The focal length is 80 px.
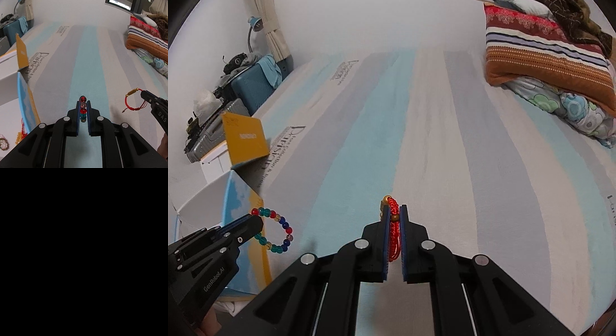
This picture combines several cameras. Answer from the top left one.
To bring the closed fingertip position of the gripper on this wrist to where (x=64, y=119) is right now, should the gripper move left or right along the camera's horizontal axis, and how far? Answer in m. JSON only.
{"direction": "left", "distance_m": 0.018}

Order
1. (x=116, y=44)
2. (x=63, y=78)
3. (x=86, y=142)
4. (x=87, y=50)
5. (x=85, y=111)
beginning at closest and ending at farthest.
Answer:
(x=85, y=111) → (x=86, y=142) → (x=63, y=78) → (x=87, y=50) → (x=116, y=44)

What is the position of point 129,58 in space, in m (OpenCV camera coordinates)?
(0.383, -0.211, 0.567)

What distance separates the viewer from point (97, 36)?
692mm

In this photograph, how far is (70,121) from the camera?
0.07 meters

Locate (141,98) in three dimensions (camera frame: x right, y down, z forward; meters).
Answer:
(0.293, 0.074, 0.325)

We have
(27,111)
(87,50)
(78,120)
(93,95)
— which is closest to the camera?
(78,120)

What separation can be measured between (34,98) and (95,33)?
0.84 m

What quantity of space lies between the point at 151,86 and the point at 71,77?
52.8 cm

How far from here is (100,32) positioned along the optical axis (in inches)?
30.09

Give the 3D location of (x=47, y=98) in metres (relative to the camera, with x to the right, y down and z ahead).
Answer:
(-0.130, 0.054, 0.262)

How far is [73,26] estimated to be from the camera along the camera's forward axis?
767 mm

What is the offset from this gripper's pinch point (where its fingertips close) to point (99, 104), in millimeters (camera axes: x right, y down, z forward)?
(59, 39, 148)

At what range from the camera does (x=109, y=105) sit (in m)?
0.28

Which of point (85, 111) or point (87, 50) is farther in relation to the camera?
point (87, 50)

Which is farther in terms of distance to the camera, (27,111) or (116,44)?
(116,44)

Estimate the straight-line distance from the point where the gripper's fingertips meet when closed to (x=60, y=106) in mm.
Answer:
152

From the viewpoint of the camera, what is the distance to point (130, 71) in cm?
44.9

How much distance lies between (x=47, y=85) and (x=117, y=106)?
289mm

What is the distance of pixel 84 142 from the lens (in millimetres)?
196

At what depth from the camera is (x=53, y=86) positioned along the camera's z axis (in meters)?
0.30

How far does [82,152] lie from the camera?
0.575 ft

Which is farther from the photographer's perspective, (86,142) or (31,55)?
(31,55)

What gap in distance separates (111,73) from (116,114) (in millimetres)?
220

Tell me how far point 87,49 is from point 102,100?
0.38 m

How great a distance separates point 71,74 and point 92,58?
0.19 metres

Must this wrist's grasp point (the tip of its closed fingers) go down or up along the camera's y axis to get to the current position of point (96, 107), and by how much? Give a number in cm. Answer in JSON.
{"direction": "down", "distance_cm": 4.5}
